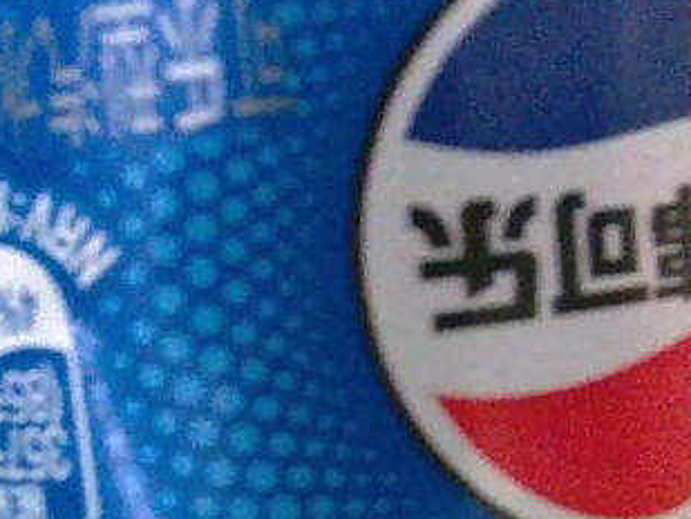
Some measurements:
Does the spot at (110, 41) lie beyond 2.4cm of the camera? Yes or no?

Yes.

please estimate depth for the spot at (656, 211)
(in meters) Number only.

0.060

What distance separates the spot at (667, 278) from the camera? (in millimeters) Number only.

61

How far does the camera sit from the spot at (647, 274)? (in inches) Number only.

2.4

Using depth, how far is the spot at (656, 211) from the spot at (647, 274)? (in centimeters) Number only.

0.4

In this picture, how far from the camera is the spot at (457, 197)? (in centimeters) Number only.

5.5

